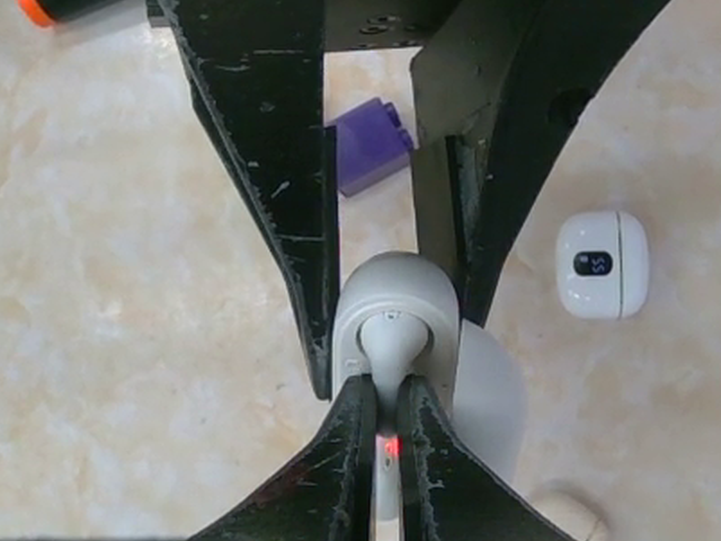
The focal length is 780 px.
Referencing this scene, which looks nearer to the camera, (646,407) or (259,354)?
(646,407)

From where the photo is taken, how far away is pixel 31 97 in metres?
0.45

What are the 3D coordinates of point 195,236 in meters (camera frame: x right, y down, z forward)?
(-0.088, -0.018, 0.426)

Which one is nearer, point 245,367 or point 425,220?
point 425,220

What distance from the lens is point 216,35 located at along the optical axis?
0.10 metres

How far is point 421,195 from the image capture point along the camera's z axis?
0.18 meters

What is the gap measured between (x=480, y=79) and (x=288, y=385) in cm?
30.0

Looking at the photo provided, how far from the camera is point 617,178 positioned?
397 mm

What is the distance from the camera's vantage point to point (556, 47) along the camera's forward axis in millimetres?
116

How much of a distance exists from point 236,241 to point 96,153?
0.306ft

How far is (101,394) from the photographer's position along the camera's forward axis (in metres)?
0.43

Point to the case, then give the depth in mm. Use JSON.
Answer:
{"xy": [389, 290], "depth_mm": 142}

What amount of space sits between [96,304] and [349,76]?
0.18 m

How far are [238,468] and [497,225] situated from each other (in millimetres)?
304

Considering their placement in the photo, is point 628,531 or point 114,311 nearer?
point 628,531

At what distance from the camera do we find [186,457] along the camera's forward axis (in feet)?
1.38

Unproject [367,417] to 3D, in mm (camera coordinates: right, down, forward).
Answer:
(1, 23, 119)

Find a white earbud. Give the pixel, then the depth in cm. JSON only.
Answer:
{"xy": [385, 338], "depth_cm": 14.0}

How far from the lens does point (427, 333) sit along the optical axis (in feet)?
0.46
